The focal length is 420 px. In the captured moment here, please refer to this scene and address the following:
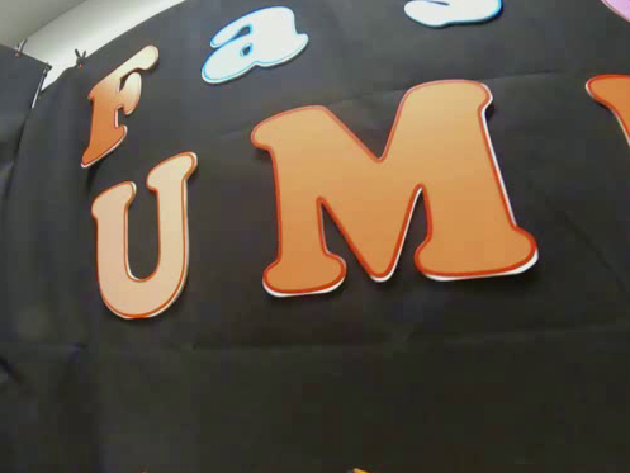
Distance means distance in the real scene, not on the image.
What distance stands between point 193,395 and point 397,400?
32.7 centimetres

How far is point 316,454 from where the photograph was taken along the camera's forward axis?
47.7 centimetres

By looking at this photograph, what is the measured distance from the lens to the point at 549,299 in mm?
424

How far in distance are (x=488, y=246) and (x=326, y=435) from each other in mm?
347

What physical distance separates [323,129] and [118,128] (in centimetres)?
55.6

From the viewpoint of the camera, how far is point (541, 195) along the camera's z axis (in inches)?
17.93

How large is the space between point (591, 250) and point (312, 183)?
399 mm

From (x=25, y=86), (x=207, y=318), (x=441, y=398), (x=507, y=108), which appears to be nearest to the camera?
(x=441, y=398)

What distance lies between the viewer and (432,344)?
18.48 inches

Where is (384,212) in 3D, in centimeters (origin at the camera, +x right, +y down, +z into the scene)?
(9.3, -3.8, 53.9)

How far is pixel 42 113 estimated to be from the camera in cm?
104.8

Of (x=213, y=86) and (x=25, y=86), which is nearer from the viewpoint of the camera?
(x=213, y=86)

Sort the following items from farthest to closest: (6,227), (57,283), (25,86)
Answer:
(25,86) > (6,227) > (57,283)

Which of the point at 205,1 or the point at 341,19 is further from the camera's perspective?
the point at 205,1

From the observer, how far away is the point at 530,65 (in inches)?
19.81

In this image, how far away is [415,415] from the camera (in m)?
0.45

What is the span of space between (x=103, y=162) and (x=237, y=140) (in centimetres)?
40.1

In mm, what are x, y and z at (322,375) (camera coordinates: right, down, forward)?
(14, 208, 513)

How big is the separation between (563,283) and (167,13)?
1.21 m

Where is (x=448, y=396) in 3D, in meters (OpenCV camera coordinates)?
(0.170, 0.209, 0.441)

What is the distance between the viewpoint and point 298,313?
0.55 m

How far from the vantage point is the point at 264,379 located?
544 mm

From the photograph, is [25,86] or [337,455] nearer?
[337,455]
